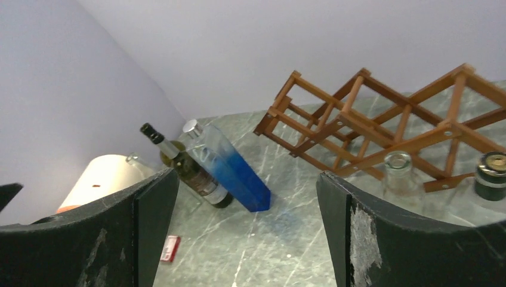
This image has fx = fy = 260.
Of the blue bottle and the reddish-brown wooden lattice rack @ column 450, row 130, the object farther from the gripper's fingertips is the blue bottle.
Moving the reddish-brown wooden lattice rack @ column 450, row 130 over to the silver cap @ column 192, row 128 requires a horizontal shift in the frame to the left.
Along the camera's depth axis, the silver cap @ column 192, row 128 relative to the reddish-brown wooden lattice rack @ column 450, row 130 is farther.
